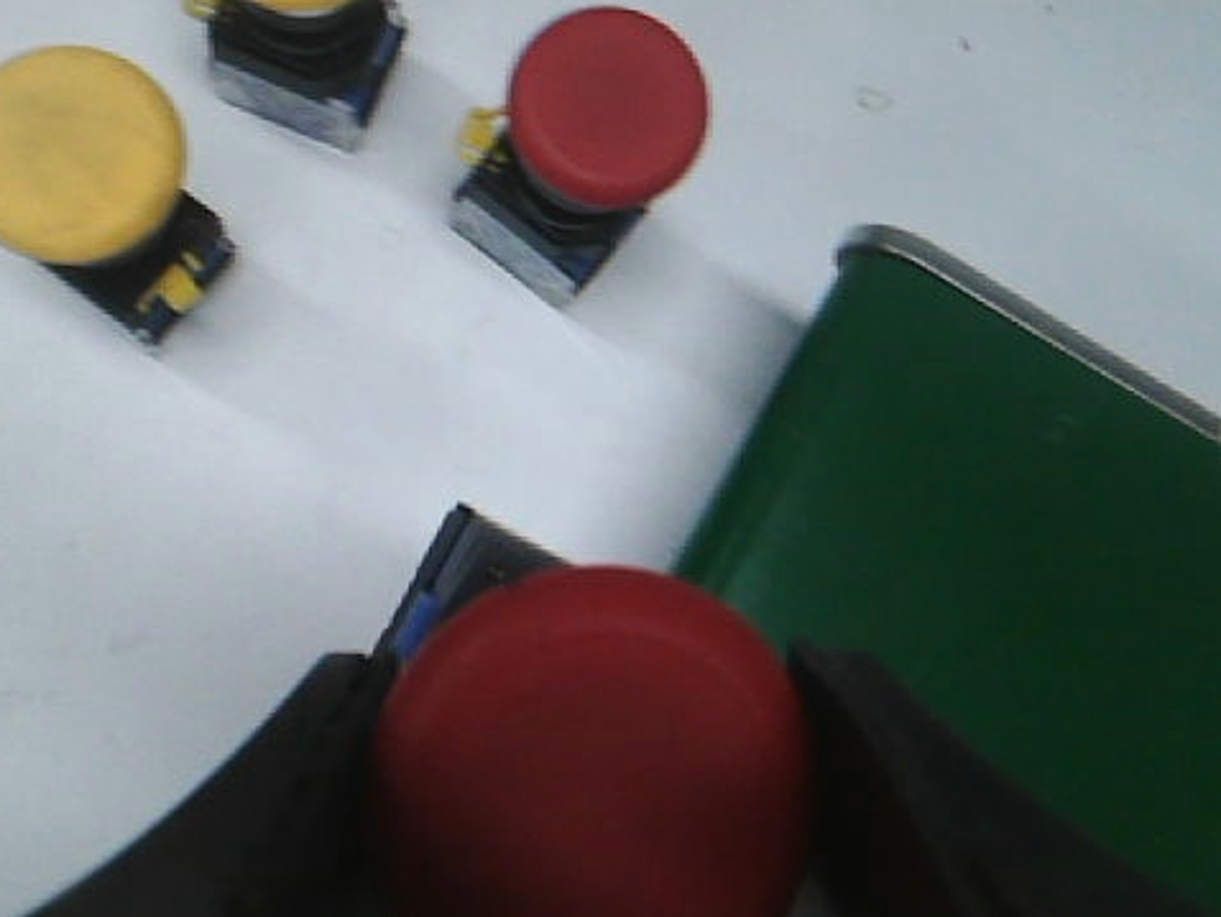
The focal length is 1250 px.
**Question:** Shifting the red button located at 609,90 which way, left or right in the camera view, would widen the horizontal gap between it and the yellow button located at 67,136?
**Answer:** right

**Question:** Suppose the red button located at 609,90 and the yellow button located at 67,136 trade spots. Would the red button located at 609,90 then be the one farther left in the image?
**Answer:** yes

